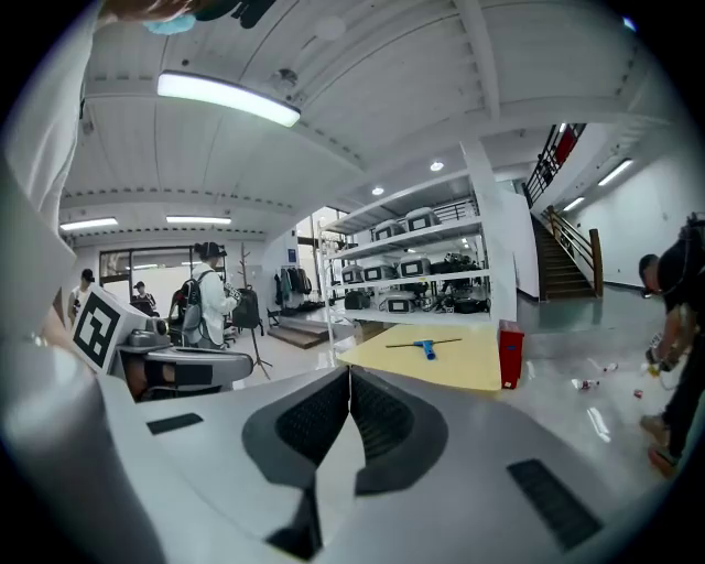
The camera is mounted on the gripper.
### Looking at this photo, what's the depth of the spot at pixel [378, 267] (cm)? Round it. Write numbers in words.
one hundred eighty-two centimetres

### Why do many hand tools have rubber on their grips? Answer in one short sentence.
Rubber adds friction and cushioning, so the tool is less likely to slip and is more comfortable to hold.

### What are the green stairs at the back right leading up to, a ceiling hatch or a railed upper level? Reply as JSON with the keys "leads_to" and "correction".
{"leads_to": "a railed upper level", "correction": "The stairs are brown, not green."}

### Say the depth of the spot at pixel [337, 325]. (Unit: cm) Round it. Write numbers in words.
three hundred centimetres

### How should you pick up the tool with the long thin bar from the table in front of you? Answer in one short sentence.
Close the jaws around its handle rather than the thin bar, and lift it gently so the bar doesn't hit anything.

### Give me the range from the camera to the spot at pixel [344, 328]. (Unit: cm) Round it. Write numbers in words.
two hundred ninety-one centimetres

### Tell me the distance from the camera to the squeegee at [426, 347]. (Unit: cm) Round it. Write numbers in words.
sixty centimetres

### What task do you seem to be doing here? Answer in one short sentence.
I seem to be about to pick up a blue-handled tool from a yellow tabletop.

